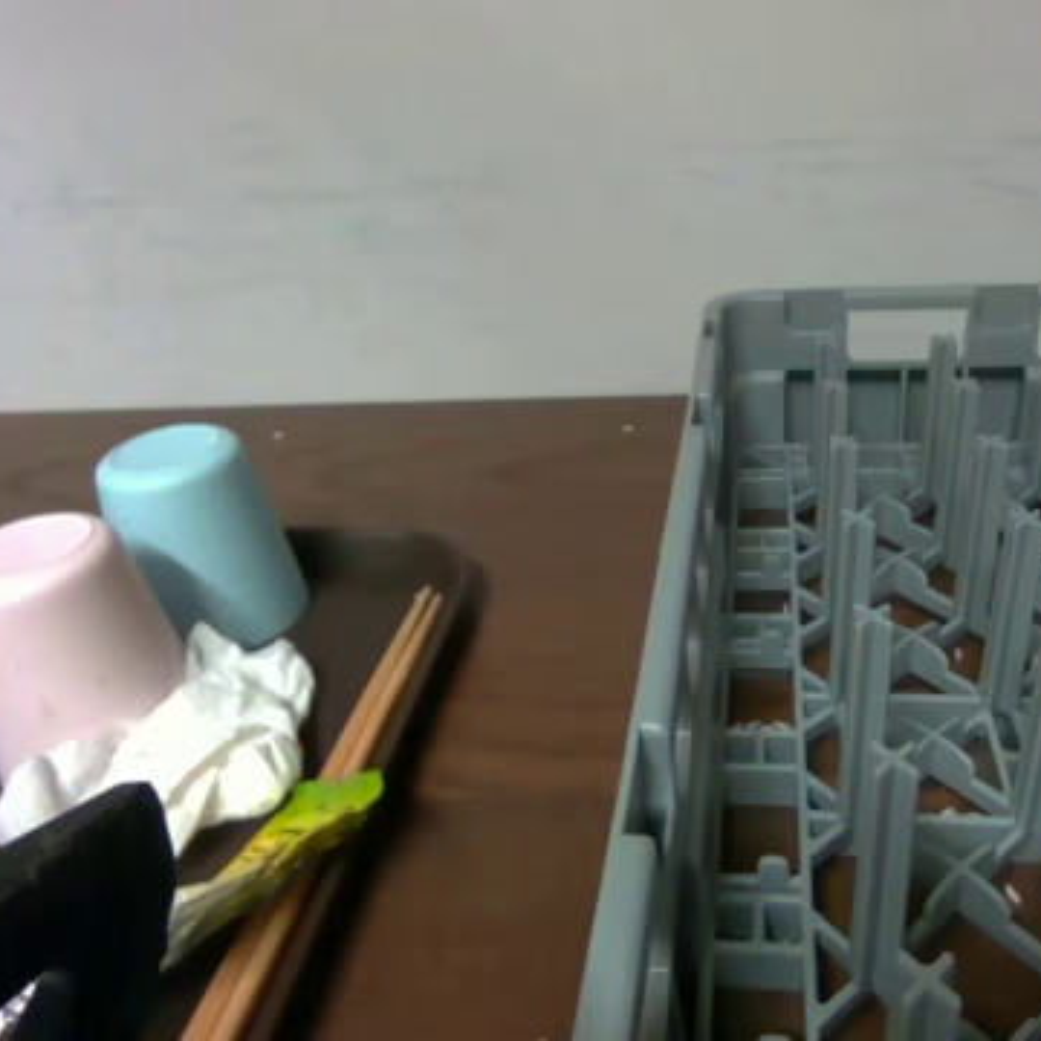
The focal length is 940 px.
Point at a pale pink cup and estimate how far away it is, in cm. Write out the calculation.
Position in the image: (62, 631)
Opposite edges: (6, 527), (98, 729)
Apparent size = √((98 - 6)² + (729 - 527)²) = 222 px
Actual size ≈ 7.9 cm
Depth = focal length · actual size / apparent size = 940 · 7.9 / 222 = 33.5 cm
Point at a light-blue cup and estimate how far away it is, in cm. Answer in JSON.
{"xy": [189, 510], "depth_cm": 37.0}
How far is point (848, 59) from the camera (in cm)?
51.2
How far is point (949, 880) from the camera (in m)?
0.26
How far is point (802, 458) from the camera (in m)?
0.48
